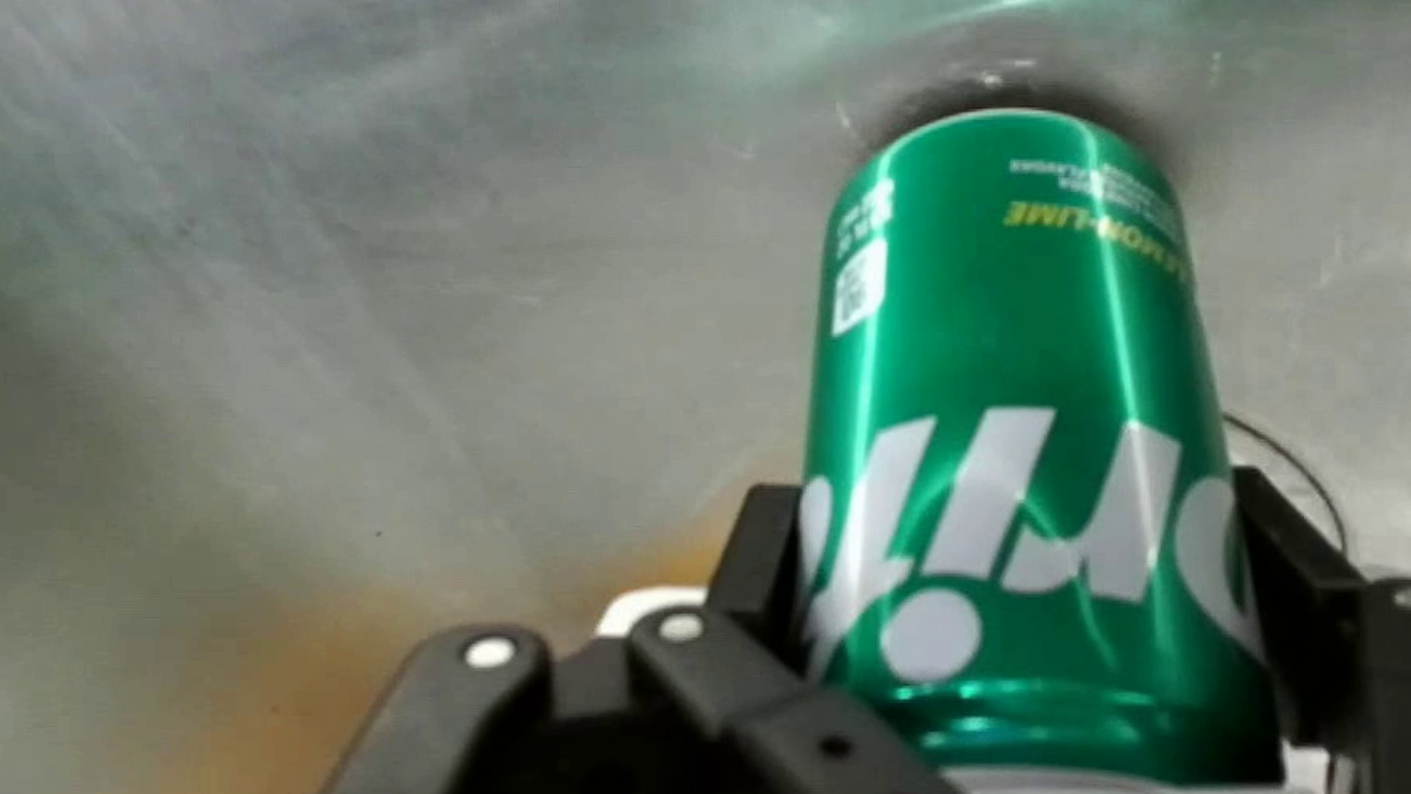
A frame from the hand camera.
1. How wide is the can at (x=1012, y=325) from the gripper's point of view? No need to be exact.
5 cm
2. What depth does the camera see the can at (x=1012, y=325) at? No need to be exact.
13 cm
